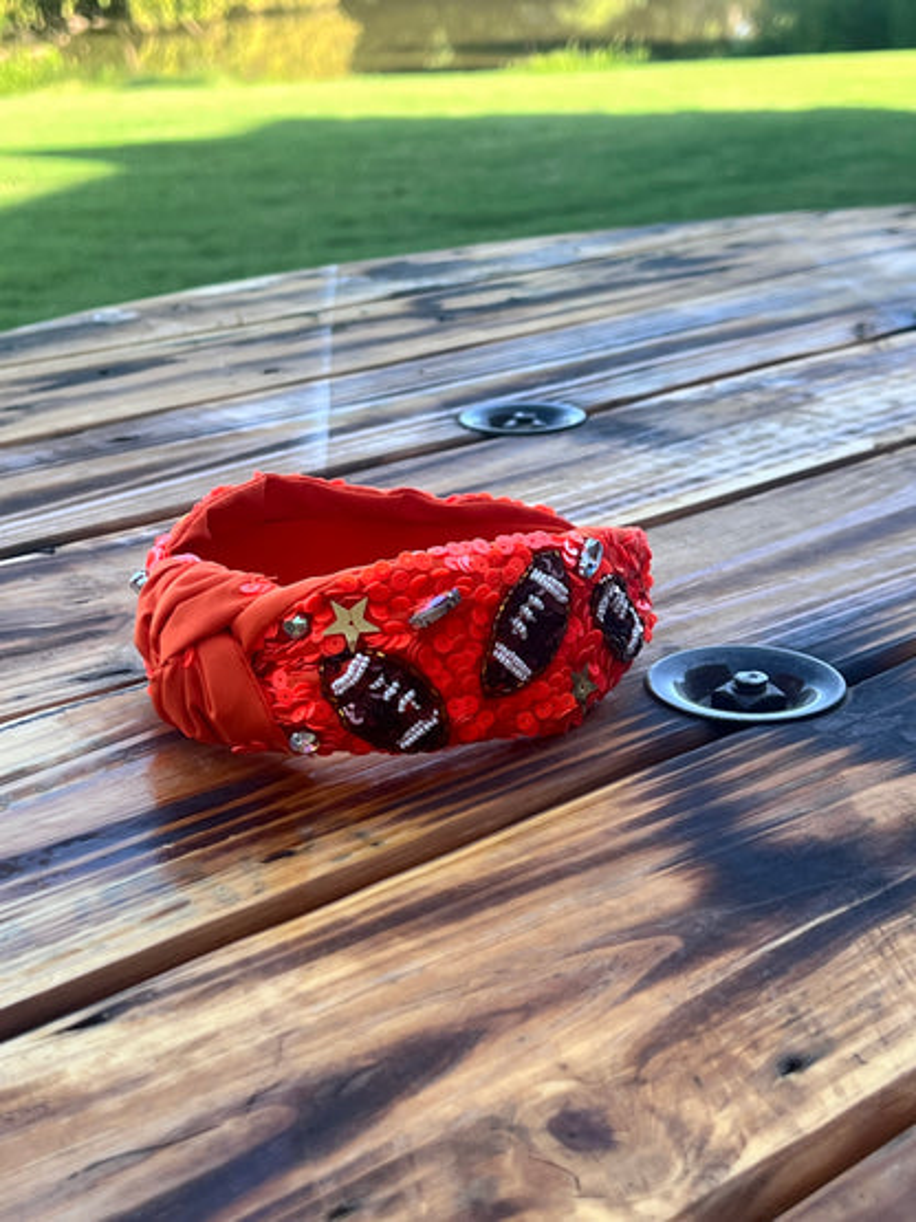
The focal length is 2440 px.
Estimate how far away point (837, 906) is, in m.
0.59
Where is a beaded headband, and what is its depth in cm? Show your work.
Pixel: (384, 617)
Opposite edges: (137, 622), (652, 617)
Apparent size = √((652 − 137)² + (622 − 617)²) = 515 px
Actual size ≈ 14.1 cm
Depth = focal length × actual size / apparent size = 2440 × 14.1 / 515 = 66.8 cm
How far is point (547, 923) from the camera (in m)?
0.58
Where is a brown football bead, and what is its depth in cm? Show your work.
Pixel: (529, 626)
Opposite edges: (498, 694), (560, 553)
Apparent size = √((560 − 498)² + (694 − 553)²) = 154 px
Actual size ≈ 4.2 cm
Depth = focal length × actual size / apparent size = 2440 × 4.2 / 154 = 66.5 cm
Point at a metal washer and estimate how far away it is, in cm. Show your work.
Pixel: (738, 663)
Opposite edges: (646, 677), (844, 685)
Apparent size = √((844 − 646)² + (685 − 677)²) = 198 px
Actual size ≈ 5.8 cm
Depth = focal length × actual size / apparent size = 2440 × 5.8 / 198 = 71.5 cm
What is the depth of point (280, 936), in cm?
58.4
